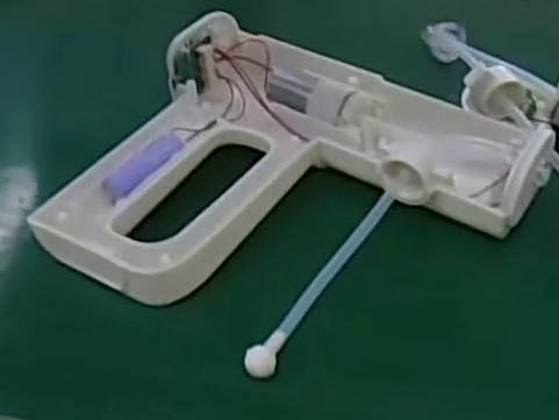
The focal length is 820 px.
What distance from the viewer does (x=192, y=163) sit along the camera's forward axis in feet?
1.457

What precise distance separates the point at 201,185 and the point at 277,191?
0.142ft

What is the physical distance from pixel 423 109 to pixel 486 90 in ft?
0.128

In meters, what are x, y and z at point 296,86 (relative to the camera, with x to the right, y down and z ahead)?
(0.010, -0.069, 0.457)

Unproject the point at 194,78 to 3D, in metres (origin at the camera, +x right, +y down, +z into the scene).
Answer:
(-0.050, -0.077, 0.481)

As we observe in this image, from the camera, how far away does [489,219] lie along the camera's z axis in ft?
1.314

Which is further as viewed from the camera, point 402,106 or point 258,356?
point 402,106

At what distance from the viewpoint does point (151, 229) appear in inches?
16.77

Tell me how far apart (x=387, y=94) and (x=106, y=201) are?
16.5 centimetres

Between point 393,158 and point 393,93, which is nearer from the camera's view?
point 393,158

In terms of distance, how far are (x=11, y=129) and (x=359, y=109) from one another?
0.587 m

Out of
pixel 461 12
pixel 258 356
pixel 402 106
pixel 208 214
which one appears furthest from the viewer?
pixel 461 12

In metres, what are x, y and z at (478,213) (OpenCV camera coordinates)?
(0.099, 0.002, 0.403)

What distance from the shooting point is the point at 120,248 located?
401 mm

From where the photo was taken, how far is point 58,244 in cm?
40.9

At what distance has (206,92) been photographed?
490 millimetres

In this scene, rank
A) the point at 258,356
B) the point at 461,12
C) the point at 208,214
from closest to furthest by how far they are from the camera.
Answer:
the point at 258,356 → the point at 208,214 → the point at 461,12

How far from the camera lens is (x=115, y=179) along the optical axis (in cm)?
42.6

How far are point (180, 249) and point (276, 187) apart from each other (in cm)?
6.5

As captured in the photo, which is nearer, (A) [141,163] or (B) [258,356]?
(B) [258,356]

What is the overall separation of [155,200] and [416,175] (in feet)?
0.445

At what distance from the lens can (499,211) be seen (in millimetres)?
394

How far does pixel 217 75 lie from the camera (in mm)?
493
